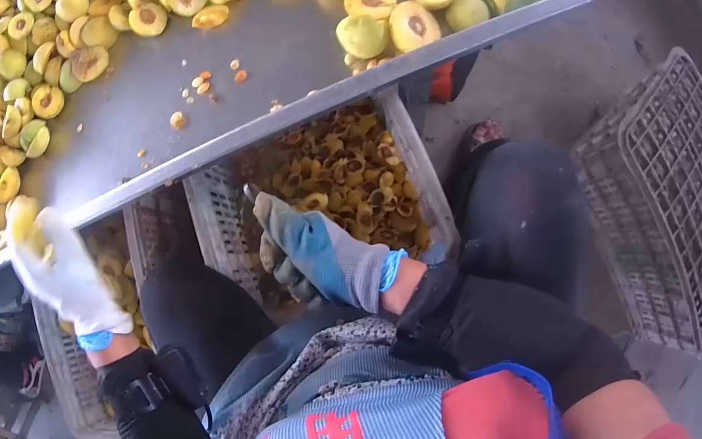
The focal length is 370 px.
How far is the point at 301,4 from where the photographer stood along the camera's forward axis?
1.414 feet

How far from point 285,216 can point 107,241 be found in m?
0.570

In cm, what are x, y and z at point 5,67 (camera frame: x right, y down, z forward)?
(-60.6, -26.6, 40.0)

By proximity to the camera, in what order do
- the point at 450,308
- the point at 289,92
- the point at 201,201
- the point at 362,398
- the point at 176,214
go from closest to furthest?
the point at 450,308 → the point at 362,398 → the point at 289,92 → the point at 201,201 → the point at 176,214

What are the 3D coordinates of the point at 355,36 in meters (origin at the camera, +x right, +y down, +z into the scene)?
(0.011, -0.188, 0.354)

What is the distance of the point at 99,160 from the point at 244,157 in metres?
0.337

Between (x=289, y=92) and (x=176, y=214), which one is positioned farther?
(x=176, y=214)

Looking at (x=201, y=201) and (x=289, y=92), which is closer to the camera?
(x=289, y=92)

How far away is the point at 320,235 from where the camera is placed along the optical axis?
318mm

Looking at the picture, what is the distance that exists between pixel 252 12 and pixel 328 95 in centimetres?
21.3

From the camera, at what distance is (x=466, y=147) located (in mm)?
778

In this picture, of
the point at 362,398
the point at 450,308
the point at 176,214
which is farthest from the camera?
the point at 176,214

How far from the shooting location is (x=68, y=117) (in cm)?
46.1

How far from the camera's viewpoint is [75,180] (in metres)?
0.437

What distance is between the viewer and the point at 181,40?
0.445 meters

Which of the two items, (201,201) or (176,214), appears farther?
(176,214)

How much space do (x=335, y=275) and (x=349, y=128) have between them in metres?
0.430

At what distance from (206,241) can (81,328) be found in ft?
0.889

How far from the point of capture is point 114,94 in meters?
0.450

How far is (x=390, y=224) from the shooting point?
65.1 cm

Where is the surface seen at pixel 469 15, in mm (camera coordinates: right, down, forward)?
(150, -223, 365)

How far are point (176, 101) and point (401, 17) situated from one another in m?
0.306

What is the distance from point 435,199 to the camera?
51.5cm
